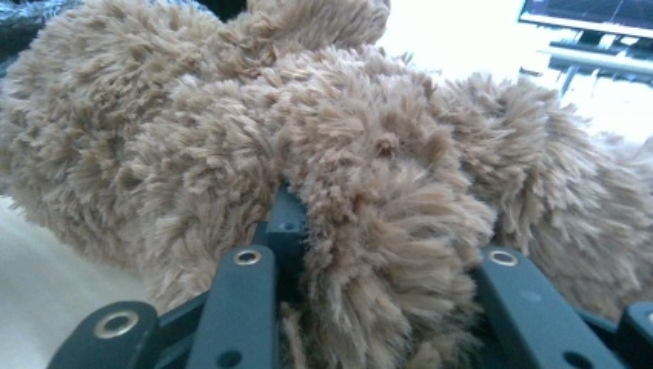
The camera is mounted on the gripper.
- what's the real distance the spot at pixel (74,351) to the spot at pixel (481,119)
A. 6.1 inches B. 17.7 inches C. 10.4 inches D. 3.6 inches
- D
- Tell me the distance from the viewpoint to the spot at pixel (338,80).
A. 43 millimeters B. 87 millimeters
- B
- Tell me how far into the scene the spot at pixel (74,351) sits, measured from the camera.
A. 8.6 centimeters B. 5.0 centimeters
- B
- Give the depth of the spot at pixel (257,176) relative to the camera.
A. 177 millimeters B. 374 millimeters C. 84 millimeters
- C
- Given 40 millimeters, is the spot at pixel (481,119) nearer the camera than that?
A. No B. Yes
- A
